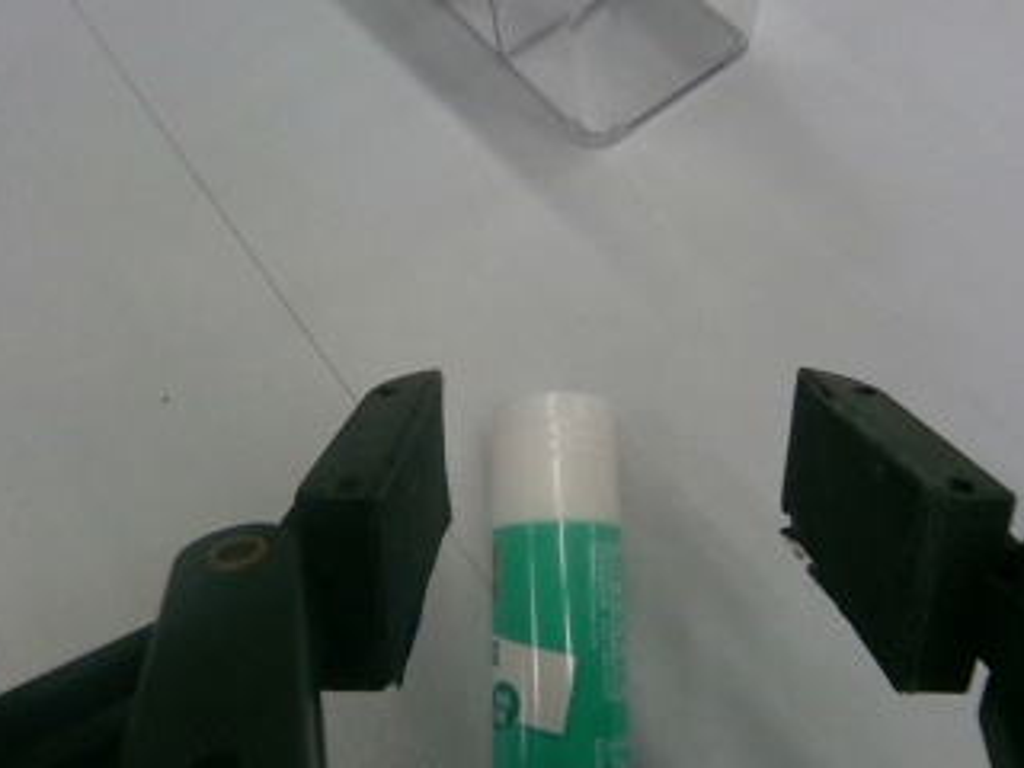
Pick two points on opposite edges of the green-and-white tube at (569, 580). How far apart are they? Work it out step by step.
Real span: about 2.2 cm
Edges: (497, 580), (619, 580)
Span in the image = 619 - 497 = 122 px
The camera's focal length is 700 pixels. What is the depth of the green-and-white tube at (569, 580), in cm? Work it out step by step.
Distance = focal length * real span / span in the image = 700 * 2.2 / 122 = 12.6 cm
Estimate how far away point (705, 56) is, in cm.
19.1
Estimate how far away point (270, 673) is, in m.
0.053
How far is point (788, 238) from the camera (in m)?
0.173
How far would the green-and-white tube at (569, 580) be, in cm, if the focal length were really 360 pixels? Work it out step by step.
Distance = focal length * real span / span in the image = 360 * 2.2 / 122 = 6.5 cm
